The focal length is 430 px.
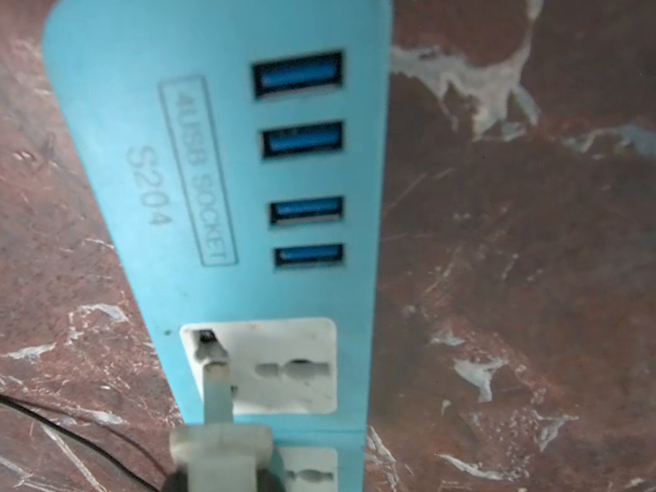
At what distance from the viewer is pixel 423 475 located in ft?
0.656

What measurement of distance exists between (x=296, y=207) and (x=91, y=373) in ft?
0.391

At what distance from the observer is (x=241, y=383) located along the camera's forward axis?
0.102 meters

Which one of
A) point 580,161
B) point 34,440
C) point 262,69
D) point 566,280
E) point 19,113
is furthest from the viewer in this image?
point 34,440

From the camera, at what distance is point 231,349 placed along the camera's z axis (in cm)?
9.4

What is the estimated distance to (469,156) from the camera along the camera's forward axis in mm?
107

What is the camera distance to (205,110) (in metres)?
0.061

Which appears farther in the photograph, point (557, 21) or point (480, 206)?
point (480, 206)

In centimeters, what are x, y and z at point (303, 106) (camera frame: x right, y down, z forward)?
(-0.4, -1.9, 6.4)

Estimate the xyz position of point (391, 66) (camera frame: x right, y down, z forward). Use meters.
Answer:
(0.011, -0.034, 0.093)

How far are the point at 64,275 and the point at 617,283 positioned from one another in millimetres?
155

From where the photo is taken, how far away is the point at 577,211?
120 millimetres

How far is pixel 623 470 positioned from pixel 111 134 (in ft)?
0.735

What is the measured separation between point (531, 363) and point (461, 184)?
7.3 cm

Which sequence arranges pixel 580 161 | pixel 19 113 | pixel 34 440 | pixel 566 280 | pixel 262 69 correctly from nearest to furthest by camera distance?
pixel 262 69 < pixel 19 113 < pixel 580 161 < pixel 566 280 < pixel 34 440

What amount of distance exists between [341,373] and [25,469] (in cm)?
19.6

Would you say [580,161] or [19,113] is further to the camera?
[580,161]

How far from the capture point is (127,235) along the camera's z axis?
72mm

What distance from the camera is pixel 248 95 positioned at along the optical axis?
61mm

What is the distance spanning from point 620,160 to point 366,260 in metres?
0.066

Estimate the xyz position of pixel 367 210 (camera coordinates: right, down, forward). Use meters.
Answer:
(0.006, -0.006, 0.077)

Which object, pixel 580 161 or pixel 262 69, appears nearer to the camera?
pixel 262 69

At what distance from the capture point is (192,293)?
0.269 feet
